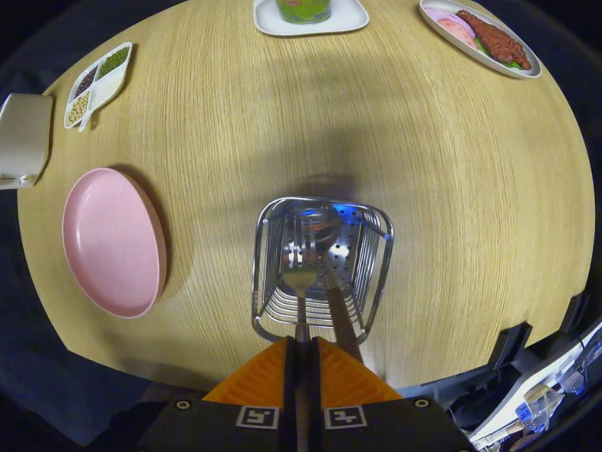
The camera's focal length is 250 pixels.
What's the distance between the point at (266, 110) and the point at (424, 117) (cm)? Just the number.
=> 15.7
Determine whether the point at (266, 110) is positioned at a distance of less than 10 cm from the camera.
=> No.
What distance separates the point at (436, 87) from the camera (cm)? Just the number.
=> 19.6
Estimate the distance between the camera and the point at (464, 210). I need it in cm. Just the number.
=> 21.8
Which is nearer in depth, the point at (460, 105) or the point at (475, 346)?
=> point at (460, 105)
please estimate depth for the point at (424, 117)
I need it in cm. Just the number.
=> 20.7
